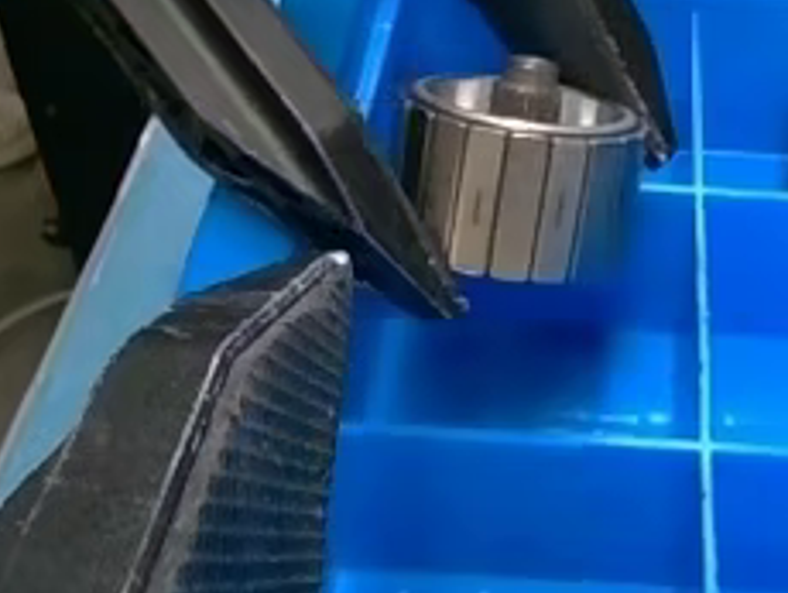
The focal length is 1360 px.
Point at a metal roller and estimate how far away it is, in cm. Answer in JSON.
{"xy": [519, 162], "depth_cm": 18.4}
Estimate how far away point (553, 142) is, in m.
0.18
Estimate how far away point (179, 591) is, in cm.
6.6
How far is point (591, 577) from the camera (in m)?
0.20
